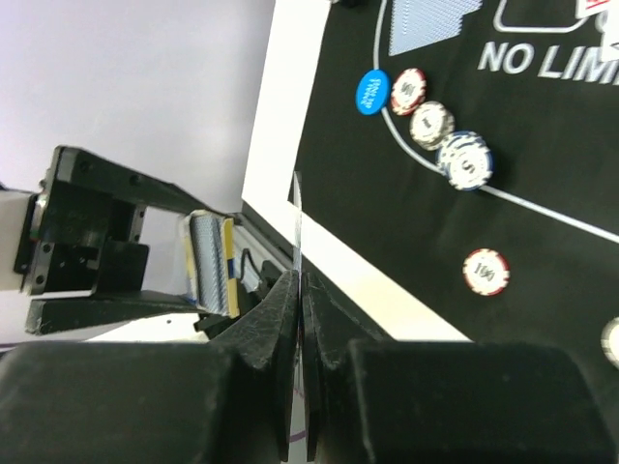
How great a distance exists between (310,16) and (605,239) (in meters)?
0.469

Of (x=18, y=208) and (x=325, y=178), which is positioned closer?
(x=18, y=208)

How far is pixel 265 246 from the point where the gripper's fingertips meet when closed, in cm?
53.1

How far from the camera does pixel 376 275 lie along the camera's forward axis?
0.443 m

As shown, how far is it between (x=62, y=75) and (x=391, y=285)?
22.28 inches

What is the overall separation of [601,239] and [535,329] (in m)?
0.083

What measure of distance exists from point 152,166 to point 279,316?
0.665 m

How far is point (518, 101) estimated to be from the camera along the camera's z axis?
303 millimetres

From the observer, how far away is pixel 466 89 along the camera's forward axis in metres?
0.342

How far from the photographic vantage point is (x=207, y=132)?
71.1cm

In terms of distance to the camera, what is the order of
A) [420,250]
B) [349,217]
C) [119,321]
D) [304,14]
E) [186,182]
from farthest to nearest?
[186,182] > [304,14] > [349,217] > [420,250] > [119,321]

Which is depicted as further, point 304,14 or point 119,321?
point 304,14

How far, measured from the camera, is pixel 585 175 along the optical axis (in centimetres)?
26.5

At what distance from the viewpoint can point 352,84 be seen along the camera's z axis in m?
0.472

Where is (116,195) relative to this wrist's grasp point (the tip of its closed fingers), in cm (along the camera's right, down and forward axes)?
(-12.3, -4.2, 10.1)

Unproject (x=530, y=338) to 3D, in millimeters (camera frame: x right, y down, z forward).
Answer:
(176, 85, 297)

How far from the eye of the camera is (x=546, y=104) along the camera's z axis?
11.23 inches

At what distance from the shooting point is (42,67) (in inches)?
21.67

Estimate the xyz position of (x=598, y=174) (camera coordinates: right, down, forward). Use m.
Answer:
(0.200, -0.039, 0.259)

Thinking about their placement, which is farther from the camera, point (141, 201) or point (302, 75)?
point (302, 75)

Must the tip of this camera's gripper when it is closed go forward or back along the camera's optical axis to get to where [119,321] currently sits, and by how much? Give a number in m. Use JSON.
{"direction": "forward", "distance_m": 0.108}

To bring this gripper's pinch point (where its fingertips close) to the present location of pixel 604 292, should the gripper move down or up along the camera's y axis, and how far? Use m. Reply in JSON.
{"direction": "down", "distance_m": 0.023}

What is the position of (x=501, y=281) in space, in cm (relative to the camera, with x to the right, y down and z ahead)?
(16.1, 4.3, 31.4)

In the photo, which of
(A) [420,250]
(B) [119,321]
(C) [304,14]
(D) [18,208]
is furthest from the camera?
(C) [304,14]

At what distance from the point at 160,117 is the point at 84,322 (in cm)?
50.2

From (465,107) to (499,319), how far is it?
18.9 cm

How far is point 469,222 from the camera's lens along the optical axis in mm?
341
